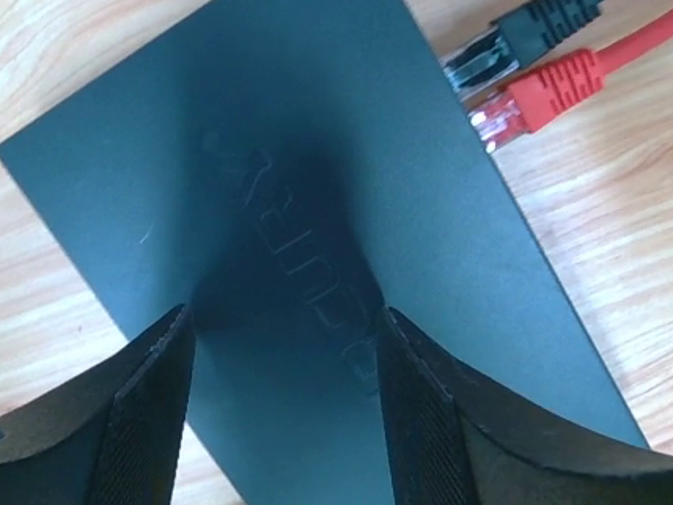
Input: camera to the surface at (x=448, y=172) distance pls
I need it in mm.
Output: Around 145 mm
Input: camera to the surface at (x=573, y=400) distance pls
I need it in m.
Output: Around 0.161 m
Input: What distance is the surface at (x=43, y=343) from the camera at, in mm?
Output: Around 176 mm
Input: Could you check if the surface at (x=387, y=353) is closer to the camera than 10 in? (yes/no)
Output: Yes
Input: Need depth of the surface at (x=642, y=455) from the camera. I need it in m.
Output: Around 0.069 m
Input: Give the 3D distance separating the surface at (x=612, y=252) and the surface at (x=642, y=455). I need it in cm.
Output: Around 12.0 cm
